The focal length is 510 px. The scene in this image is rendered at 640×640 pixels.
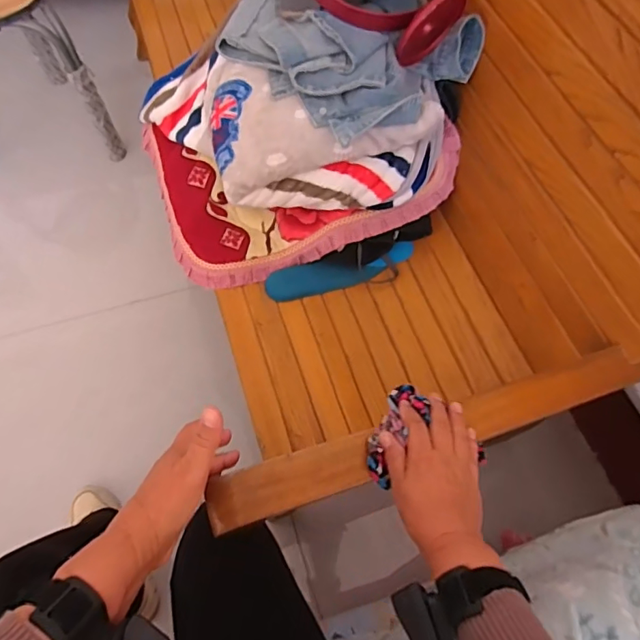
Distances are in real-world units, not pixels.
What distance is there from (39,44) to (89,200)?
20.20 inches

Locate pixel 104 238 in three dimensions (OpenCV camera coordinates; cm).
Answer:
(-74.5, -28.3, 171.0)

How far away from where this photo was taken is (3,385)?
3.748ft

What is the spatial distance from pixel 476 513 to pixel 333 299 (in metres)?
0.44

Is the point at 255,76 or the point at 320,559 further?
the point at 320,559

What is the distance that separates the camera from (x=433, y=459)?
0.51 meters

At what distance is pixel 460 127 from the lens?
82.3cm

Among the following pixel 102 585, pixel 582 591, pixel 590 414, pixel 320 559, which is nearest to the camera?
pixel 102 585

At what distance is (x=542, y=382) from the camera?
616 mm

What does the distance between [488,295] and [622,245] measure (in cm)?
23.1

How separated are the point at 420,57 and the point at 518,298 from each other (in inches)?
15.73

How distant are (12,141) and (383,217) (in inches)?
55.34

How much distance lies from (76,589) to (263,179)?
0.57m

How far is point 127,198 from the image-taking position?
5.432 feet

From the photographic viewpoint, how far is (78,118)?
5.145ft

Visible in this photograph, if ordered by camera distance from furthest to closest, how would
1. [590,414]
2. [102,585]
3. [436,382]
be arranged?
[590,414], [436,382], [102,585]

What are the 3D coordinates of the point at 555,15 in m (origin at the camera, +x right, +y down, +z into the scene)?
(0.306, -0.399, 0.652)

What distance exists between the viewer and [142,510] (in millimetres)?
396

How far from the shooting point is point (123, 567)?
36.9 cm

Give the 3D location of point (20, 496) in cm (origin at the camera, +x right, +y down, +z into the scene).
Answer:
(-71.4, 41.5, 122.5)

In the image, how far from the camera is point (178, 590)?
0.57m

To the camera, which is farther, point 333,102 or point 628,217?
point 333,102

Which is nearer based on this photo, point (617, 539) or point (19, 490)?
point (617, 539)
